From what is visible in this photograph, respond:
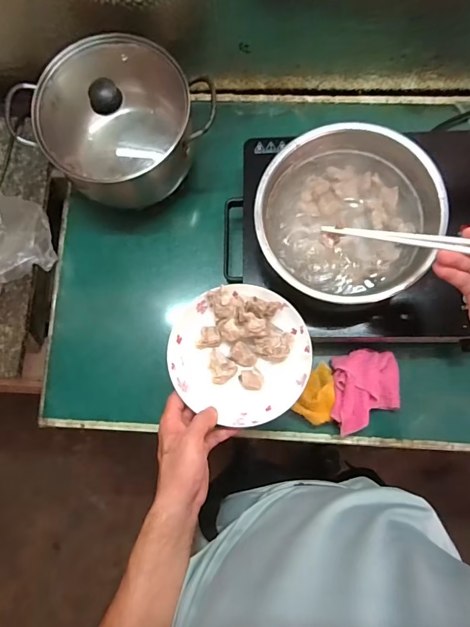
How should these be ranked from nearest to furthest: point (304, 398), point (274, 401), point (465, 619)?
point (465, 619) → point (274, 401) → point (304, 398)

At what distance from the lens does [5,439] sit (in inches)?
59.30

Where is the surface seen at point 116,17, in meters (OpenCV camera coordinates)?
(-0.181, -0.446, 0.662)

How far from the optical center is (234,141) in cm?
74.3

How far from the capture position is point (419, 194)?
547 mm

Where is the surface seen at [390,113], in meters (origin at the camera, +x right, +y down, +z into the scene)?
(0.275, -0.344, 0.736)

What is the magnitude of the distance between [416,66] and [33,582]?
1920mm

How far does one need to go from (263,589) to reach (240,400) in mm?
243

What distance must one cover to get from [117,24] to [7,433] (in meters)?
1.427

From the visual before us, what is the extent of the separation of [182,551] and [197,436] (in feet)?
0.396

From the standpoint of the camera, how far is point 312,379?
59.8 centimetres

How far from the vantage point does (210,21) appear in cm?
66.8

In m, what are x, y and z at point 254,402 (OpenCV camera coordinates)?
(0.025, 0.115, 0.488)

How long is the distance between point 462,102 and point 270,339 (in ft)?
1.852

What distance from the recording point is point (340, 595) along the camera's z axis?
243 mm

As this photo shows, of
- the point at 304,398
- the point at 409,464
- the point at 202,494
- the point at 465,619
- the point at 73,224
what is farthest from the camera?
the point at 409,464

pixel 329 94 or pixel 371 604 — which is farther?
pixel 329 94

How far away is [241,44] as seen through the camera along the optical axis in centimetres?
68.0

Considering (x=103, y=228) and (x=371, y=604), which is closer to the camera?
(x=371, y=604)

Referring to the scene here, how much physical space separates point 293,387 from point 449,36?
58.1cm

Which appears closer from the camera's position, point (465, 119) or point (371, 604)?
point (371, 604)

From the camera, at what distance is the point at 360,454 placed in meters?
1.386

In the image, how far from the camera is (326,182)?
0.582 m
